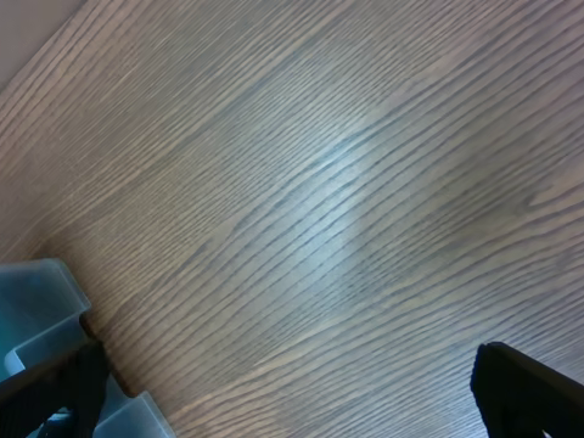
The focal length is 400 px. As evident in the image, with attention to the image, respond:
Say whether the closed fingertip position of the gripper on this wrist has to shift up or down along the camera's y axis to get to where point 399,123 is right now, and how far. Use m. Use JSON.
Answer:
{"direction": "up", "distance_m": 0.112}

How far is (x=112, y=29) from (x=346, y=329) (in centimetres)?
35.3

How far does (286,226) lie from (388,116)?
0.13m

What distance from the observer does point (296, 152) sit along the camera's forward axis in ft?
1.12

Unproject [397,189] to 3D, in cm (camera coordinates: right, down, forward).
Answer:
(8.7, -2.5, 32.7)

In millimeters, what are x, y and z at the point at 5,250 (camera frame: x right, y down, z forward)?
(-314, 34, 426)

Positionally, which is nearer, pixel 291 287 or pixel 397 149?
pixel 397 149

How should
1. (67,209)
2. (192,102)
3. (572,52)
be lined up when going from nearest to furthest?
(572,52), (192,102), (67,209)

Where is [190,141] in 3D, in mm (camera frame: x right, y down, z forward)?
(-94, -71, 364)

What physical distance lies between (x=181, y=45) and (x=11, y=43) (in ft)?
0.55

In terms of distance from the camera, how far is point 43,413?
0.07m

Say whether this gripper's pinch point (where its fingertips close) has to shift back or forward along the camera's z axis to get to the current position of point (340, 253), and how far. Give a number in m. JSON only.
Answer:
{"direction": "forward", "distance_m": 0.248}

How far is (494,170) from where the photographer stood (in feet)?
1.01

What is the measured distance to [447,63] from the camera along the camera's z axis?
308 millimetres

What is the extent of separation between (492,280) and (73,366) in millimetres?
315

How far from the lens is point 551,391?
6.8 cm

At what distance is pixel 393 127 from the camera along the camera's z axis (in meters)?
0.32

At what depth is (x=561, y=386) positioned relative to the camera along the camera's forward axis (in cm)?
6.9

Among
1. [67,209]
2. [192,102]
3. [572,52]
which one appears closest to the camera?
[572,52]

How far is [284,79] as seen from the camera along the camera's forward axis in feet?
1.11

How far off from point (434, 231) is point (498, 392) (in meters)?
0.25

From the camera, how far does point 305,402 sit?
365 millimetres

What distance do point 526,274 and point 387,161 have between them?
0.463 ft

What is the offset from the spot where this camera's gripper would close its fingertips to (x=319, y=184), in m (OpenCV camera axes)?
(0.024, -0.064, 0.246)

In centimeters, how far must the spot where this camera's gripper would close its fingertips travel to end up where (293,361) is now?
28.6

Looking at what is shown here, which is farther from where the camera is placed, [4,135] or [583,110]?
[4,135]
